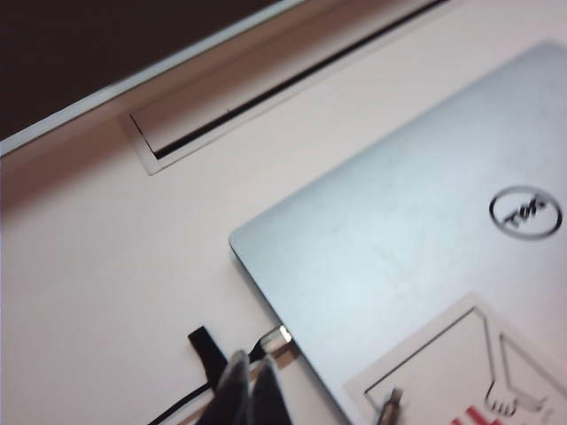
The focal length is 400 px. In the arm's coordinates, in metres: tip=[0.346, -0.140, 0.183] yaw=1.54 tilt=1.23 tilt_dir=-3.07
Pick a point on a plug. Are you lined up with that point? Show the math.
Plug: at (389, 410)
Where the gripper would land if lowered straight down: below the image
Offset right in the image ≈ 0.026 m
Offset up in the image ≈ 0.024 m
Image right, in the arm's axes = (cos(yaw), sin(yaw)) = (cos(1.54), sin(1.54)) = (0.031, 1.000)
Image up, in the arm's axes = (-sin(yaw), cos(yaw)) = (-1.000, 0.031)
Move = offset right × image right + offset up × image up = 0.026 × (0.031, 1.000) + 0.024 × (-1.000, 0.031) = (-0.023, 0.027) m
Goal = tip + move = (0.346, -0.140) + (-0.023, 0.027) = (0.323, -0.113) m
Length of the move = √((-0.023)² + 0.027²) = 0.035 m
Lined up (within 0.02 m)? 0.035 ≥ 0.02, so no
